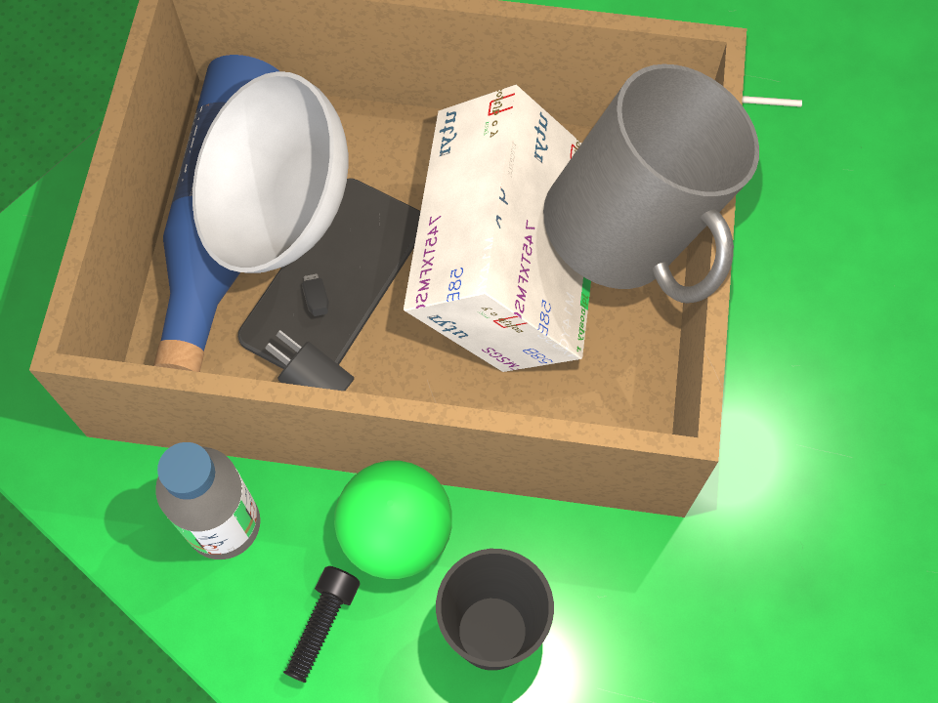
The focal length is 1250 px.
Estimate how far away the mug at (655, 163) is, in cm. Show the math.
Real size: about 13.9 cm
Edge pixels: (623, 288), (681, 66)
Size in the image = sqrt((681 - 623)^2 + (288 - 66)^2) = 229 px
Depth = focal length * real size / size in the image = 1250 * 13.9 / 229 = 75.9 cm
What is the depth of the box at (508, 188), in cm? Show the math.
Real size: about 18.0 cm
Edge pixels: (489, 364), (520, 89)
Size in the image = sqrt((520 - 489)^2 + (364 - 89)^2) = 277 px
Depth = focal length * real size / size in the image = 1250 * 18.0 / 277 = 81.2 cm
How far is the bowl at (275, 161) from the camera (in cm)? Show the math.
Real size: about 12.8 cm
Edge pixels: (238, 271), (303, 78)
Size in the image = sqrt((303 - 238)^2 + (271 - 78)^2) = 204 px
Depth = focal length * real size / size in the image = 1250 * 12.8 / 204 = 78.4 cm
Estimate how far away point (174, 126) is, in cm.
89.7
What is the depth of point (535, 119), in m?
0.81
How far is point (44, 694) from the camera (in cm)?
138.2
